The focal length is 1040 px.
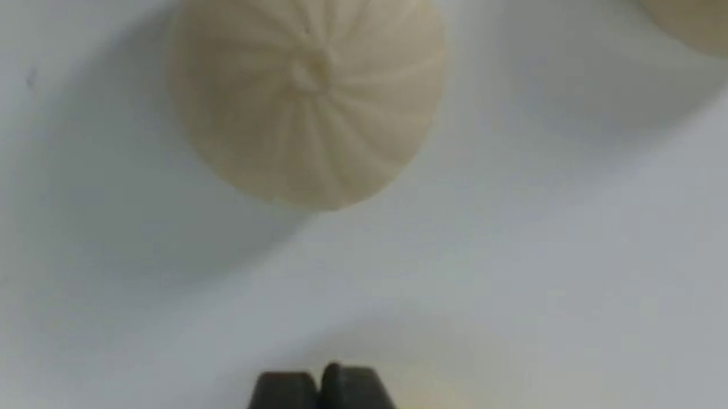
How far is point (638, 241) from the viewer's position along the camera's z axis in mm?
227

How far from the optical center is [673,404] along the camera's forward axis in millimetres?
232

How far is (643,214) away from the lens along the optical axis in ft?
0.743

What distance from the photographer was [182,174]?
20.8cm

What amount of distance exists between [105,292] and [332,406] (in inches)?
4.55

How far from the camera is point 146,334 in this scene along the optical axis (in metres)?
0.211

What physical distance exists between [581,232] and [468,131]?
32 millimetres

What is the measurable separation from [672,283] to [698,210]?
1.7 cm

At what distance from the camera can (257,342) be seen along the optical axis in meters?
0.215

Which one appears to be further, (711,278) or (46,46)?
(711,278)

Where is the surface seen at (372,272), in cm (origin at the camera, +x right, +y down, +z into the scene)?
(0.2, 1.4, 21.8)

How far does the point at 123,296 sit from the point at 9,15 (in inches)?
2.38

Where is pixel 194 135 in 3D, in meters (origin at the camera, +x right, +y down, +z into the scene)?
(-0.031, -0.012, 0.186)

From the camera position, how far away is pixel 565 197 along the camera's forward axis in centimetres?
22.3

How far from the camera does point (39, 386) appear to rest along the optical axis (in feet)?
0.682

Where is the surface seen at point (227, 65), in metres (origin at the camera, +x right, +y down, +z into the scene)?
(-0.023, -0.024, 0.173)

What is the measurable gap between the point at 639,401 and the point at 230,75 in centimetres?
11.8

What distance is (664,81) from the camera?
0.224 metres

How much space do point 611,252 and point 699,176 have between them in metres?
0.025
